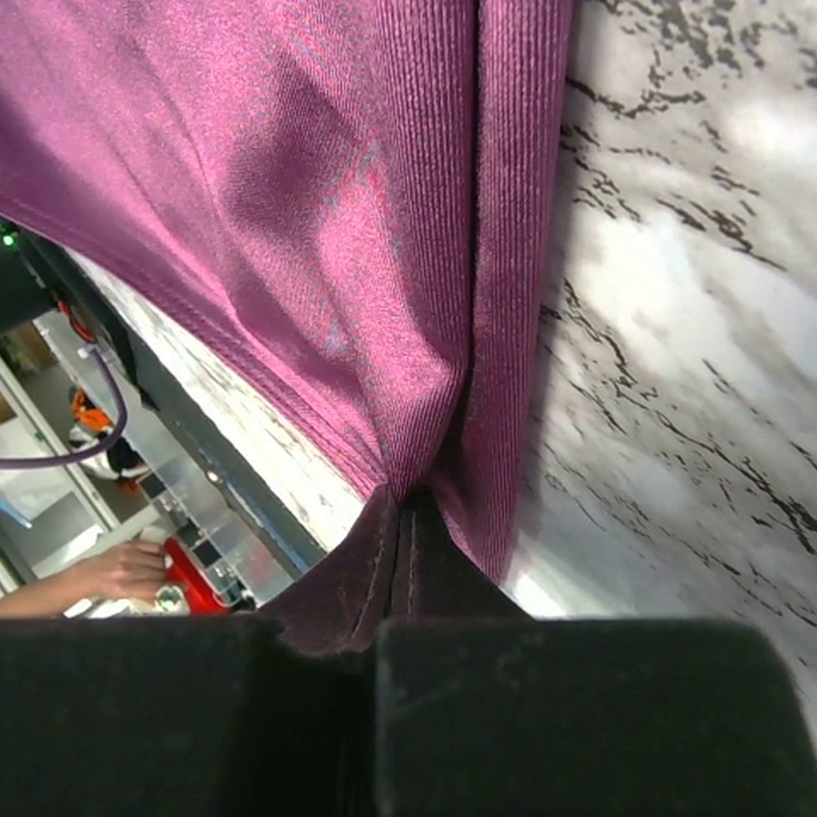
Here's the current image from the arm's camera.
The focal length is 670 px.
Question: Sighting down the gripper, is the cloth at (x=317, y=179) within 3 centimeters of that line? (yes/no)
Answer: no

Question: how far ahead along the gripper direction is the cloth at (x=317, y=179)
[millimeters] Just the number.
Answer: 20

